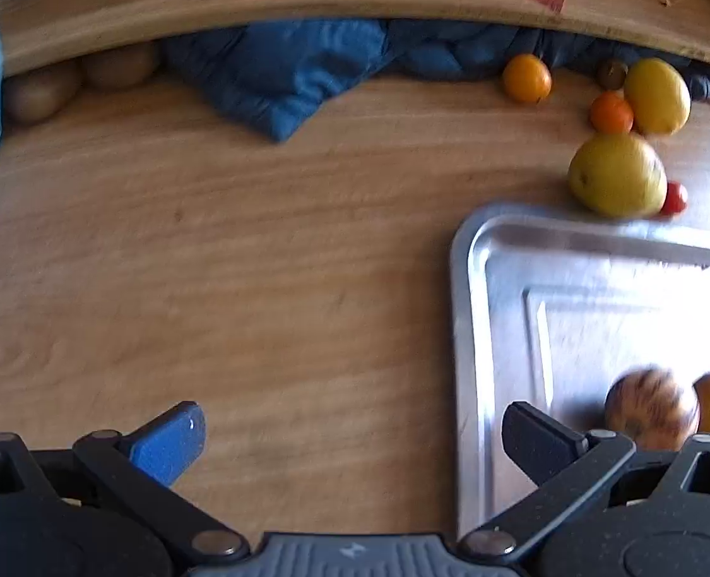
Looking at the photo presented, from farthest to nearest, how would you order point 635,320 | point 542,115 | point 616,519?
point 542,115, point 635,320, point 616,519

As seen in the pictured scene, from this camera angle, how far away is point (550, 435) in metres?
0.104

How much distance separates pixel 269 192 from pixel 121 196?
0.087m

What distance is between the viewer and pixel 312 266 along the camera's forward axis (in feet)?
0.772

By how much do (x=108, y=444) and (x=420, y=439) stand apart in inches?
5.88

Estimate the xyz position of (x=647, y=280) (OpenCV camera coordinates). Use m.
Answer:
(0.182, -0.005, 0.251)

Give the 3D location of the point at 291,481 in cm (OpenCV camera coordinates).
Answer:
(-2.8, 8.5, 19.3)

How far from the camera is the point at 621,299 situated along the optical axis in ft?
0.800

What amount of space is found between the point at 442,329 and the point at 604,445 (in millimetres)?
142

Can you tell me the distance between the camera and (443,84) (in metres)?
0.298

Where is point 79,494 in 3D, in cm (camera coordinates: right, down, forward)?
(-6.0, 4.5, 8.1)

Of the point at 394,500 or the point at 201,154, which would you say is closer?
the point at 394,500

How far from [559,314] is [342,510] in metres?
0.151

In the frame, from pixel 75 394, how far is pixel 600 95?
1.252ft

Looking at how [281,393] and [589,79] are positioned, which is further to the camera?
[589,79]

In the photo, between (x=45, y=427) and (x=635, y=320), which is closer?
(x=45, y=427)

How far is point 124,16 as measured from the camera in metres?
0.213

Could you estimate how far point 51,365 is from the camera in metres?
0.200

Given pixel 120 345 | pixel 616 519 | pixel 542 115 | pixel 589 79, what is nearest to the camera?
pixel 616 519

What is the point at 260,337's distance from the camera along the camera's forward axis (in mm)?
218

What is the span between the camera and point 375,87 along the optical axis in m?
0.290

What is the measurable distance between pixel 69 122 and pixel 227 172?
12.8 cm

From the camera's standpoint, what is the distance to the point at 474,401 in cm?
20.2
